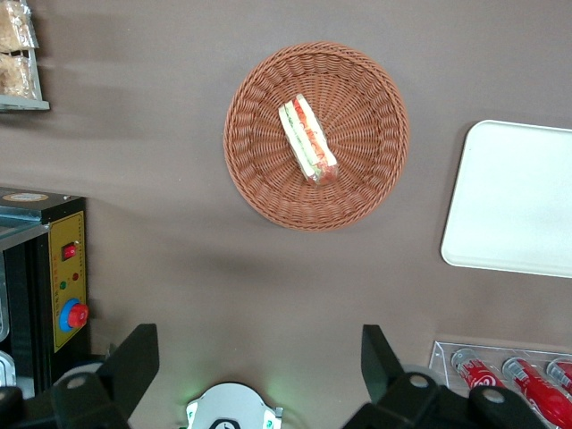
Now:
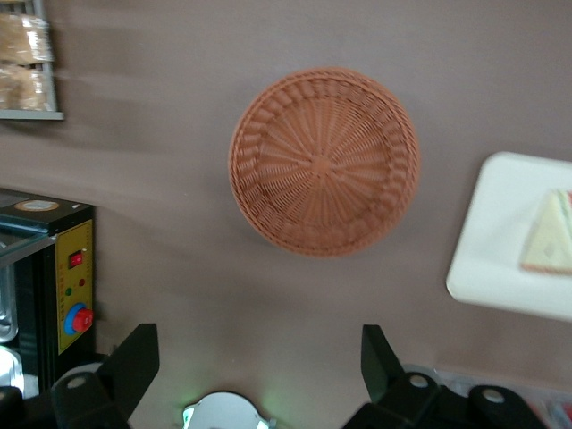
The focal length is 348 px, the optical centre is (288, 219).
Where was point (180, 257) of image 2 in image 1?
[176, 245]
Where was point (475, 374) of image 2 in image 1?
[473, 341]
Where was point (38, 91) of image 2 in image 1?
[24, 78]
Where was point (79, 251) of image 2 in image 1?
[72, 243]
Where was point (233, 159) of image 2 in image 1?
[228, 138]
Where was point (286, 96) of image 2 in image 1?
[277, 73]
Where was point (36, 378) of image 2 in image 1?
[31, 380]
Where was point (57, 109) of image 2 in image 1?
[43, 98]
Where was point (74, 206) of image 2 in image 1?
[65, 197]
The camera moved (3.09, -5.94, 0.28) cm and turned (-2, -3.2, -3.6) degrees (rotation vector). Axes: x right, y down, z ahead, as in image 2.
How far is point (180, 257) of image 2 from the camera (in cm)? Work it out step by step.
Match in image 1: (176, 245)
Lens distortion: small
Without the rotation = (176, 245) rotated by (2, 3.2, 3.6) degrees = (196, 226)
Parallax in y = 226 − 257 = -31 px
Pixels from centre = 226 − 219 = 7 px
Depth = (focal length × move down − pixels from centre × move ahead) / parallax = (348 × (-5.94) − 7 × 0.28) / (-31) = (-2067.12 − 1.96) / (-31) = -2069.08 / (-31) = 66.7 cm
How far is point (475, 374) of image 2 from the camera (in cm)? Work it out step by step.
Match in image 1: (473, 341)
Lens distortion: small
Without the rotation = (473, 341) rotated by (2, 3.2, 3.6) degrees = (488, 343)
Parallax in y = 343 − 374 = -31 px
Pixels from centre = 343 − 219 = 124 px
Depth = (focal length × move down − pixels from centre × move ahead) / parallax = (348 × (-5.94) − 124 × 0.28) / (-31) = (-2067.12 − 34.72) / (-31) = -2101.84 / (-31) = 67.8 cm
